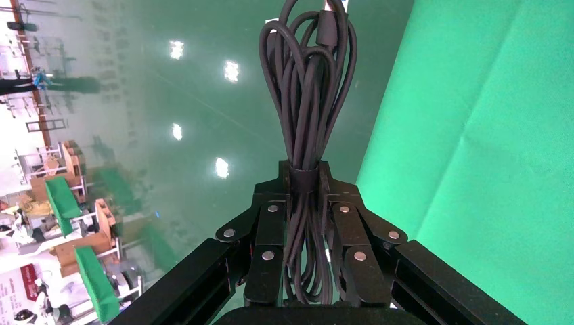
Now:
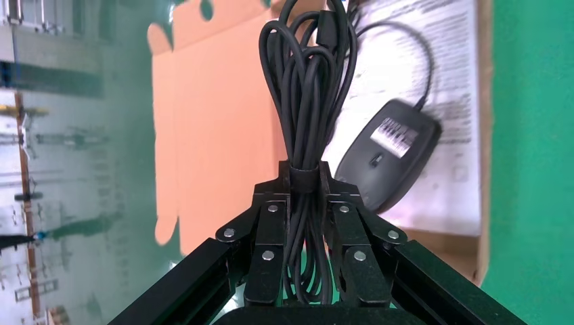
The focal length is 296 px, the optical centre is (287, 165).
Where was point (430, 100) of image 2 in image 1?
out of view
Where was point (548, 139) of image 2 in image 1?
out of view
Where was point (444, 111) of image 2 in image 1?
out of view
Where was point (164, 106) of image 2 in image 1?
out of view
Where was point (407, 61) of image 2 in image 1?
out of view
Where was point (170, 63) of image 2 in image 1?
out of view
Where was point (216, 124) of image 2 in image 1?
out of view
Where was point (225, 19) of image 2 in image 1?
out of view
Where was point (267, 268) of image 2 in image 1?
on the gripper
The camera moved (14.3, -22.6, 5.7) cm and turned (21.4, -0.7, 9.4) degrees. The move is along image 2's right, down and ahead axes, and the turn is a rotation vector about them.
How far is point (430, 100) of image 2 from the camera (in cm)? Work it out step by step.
Same point in image 1: out of view, so can't triangulate
Depth by eye ≈ 23.1 cm
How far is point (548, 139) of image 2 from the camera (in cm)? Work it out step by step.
Same point in image 1: out of view, so can't triangulate
Depth by eye ≈ 18.8 cm
